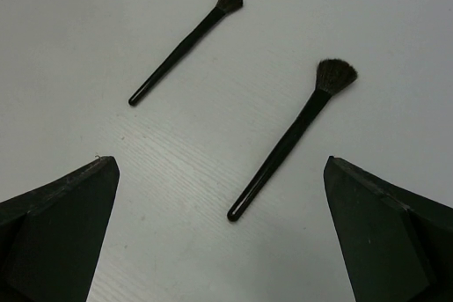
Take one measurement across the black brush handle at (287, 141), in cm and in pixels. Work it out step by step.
Real span ~ 14.9 cm
Opposite edges: (231, 221), (324, 92)
Span in the image = sqrt((324 - 231)**2 + (221 - 92)**2) = 159 px
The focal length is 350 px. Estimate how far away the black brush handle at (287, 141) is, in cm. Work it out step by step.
Depth = focal length * real span / span in the image = 350 * 14.9 / 159 = 32.8 cm
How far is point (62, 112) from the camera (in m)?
0.334
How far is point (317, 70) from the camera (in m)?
0.352
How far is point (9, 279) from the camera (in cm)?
7.5
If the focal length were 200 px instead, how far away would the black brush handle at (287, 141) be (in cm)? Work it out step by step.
Depth = focal length * real span / span in the image = 200 * 14.9 / 159 = 18.7 cm
